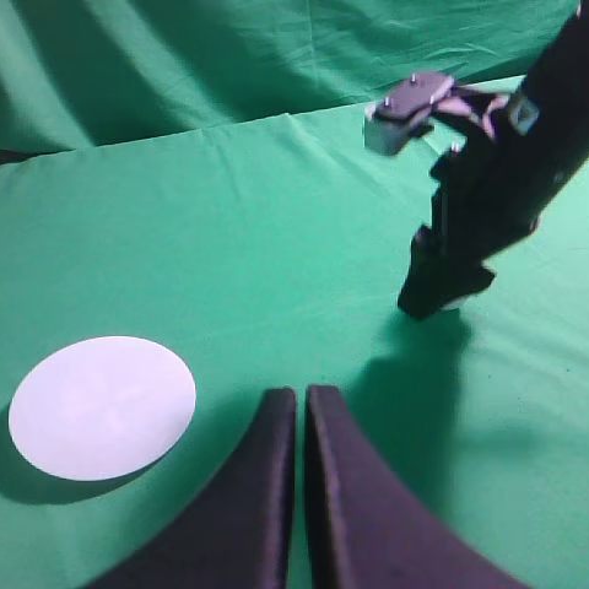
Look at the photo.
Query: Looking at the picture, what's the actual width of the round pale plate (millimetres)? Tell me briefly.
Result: 117 millimeters wide.
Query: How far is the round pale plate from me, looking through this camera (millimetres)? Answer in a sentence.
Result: Its depth is about 404 millimeters.
